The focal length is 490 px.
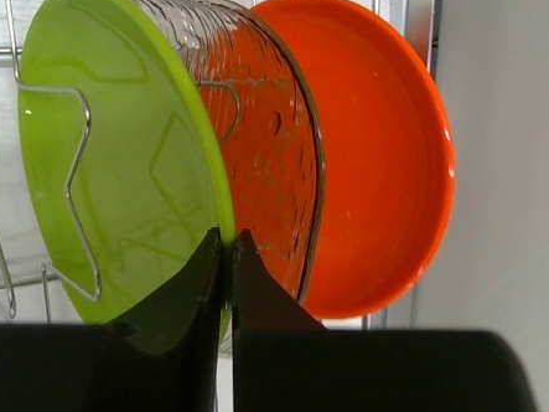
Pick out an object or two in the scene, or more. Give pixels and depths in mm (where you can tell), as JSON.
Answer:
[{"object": "clear plate", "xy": [257, 118]}, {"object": "lime green plate", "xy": [120, 155], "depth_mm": 186}, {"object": "orange plate", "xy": [374, 155], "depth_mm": 207}]

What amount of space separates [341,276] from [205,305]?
141 mm

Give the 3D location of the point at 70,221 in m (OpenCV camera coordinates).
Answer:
(-0.098, 0.007, 0.228)

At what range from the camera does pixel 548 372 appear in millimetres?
378

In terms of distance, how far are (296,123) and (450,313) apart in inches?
14.14

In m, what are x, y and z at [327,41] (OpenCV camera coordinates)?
(0.023, -0.071, 0.207)

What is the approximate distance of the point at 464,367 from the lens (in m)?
0.033

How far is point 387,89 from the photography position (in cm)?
19.6

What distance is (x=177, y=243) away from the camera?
6.84 inches

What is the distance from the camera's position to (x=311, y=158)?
0.507ft

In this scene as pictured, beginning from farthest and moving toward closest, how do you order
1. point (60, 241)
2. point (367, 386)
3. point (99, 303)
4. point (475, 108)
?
1. point (475, 108)
2. point (60, 241)
3. point (99, 303)
4. point (367, 386)

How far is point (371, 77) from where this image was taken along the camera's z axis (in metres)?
0.200

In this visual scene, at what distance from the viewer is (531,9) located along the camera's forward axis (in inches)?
13.96

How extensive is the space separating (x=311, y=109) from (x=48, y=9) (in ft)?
0.372

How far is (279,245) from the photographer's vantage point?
168 millimetres

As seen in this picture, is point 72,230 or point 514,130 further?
point 514,130

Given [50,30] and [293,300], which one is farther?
[50,30]

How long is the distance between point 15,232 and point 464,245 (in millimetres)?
357
